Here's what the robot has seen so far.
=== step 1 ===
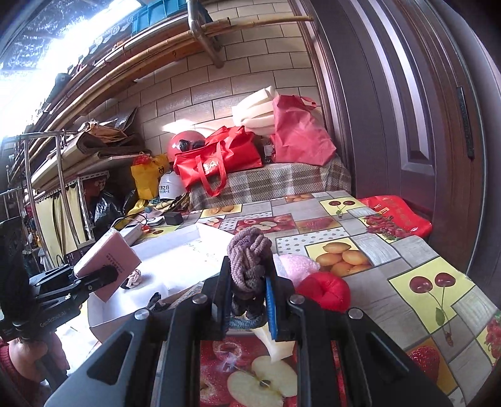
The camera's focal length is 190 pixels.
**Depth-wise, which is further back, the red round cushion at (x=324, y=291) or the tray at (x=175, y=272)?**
The tray

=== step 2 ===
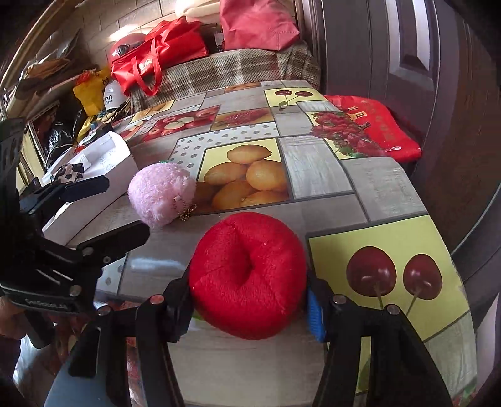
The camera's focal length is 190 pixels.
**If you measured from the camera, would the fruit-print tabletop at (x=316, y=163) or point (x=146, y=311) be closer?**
Point (x=146, y=311)

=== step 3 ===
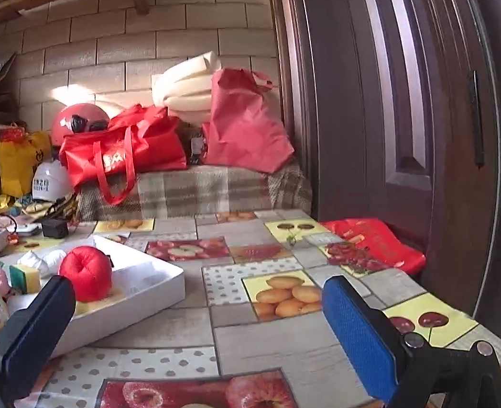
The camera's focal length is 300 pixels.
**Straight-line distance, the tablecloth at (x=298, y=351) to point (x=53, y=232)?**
Approximately 0.622 m

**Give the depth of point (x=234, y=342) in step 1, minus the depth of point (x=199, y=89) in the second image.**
-0.399 m

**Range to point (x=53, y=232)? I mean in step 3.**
Approximately 0.596 m

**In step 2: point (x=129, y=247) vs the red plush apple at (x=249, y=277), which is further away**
Point (x=129, y=247)

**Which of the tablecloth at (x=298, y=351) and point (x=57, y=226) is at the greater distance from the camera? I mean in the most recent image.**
Point (x=57, y=226)

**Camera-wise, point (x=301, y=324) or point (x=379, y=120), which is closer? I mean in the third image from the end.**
Point (x=301, y=324)

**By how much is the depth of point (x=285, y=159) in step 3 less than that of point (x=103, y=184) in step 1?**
0.217 m

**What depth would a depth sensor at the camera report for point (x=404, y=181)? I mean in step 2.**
Approximately 0.149 m

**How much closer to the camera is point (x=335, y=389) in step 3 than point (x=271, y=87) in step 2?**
0.207 m

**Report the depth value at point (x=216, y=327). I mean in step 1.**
Approximately 0.066 m

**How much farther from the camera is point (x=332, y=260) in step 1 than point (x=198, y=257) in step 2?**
0.215 m

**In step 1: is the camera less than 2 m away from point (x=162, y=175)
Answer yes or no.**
Yes

